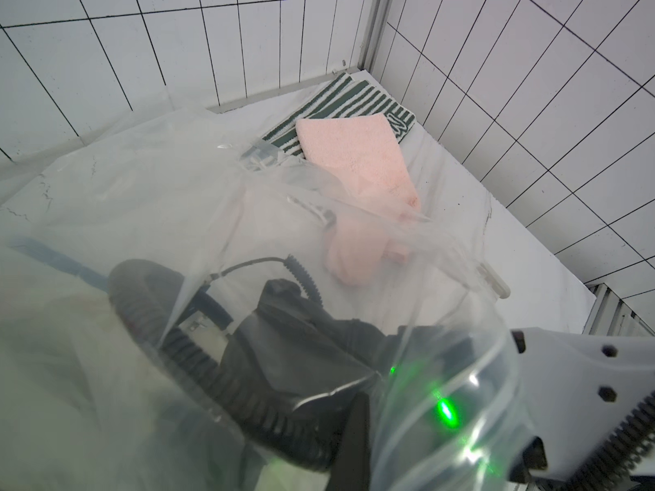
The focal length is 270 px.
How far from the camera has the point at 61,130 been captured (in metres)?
0.412

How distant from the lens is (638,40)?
0.324 m

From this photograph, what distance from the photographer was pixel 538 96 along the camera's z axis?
0.440m

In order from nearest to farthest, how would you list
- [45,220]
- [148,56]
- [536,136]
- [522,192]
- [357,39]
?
[45,220] → [148,56] → [536,136] → [522,192] → [357,39]

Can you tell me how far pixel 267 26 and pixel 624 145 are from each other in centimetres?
60.3

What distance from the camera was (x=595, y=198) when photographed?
1.433ft

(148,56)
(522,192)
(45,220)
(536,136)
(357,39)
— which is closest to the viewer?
(45,220)

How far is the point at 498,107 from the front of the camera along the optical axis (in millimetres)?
497

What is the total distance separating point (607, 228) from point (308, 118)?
57.1 cm

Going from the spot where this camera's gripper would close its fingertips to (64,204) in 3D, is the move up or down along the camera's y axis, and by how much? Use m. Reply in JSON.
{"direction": "up", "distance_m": 0.098}

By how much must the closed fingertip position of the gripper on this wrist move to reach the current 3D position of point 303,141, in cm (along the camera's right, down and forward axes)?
(-4.8, -21.5, 37.8)

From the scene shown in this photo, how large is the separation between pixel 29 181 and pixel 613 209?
0.863m

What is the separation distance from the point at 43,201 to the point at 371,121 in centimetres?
49.3

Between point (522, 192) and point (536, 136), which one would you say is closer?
point (536, 136)

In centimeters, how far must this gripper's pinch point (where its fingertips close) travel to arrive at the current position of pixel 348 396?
0.9

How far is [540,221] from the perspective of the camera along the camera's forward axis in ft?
1.718

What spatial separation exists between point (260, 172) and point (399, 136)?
0.292 metres

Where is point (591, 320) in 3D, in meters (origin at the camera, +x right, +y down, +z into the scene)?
(0.476, 0.126, 0.449)

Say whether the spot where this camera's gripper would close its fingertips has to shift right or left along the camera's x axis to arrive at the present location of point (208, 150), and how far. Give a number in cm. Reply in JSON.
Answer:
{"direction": "left", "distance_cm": 19.0}

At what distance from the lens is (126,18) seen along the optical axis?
37.3 centimetres

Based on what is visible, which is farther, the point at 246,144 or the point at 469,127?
the point at 469,127

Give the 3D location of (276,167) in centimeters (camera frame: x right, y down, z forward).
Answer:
(-7.5, -11.1, 43.0)

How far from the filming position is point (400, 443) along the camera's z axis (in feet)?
0.300

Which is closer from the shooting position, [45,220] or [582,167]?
[45,220]

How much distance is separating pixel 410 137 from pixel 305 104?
0.222m

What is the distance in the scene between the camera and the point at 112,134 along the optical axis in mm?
435

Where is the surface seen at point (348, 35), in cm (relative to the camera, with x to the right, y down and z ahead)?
(5.0, -42.9, 59.9)
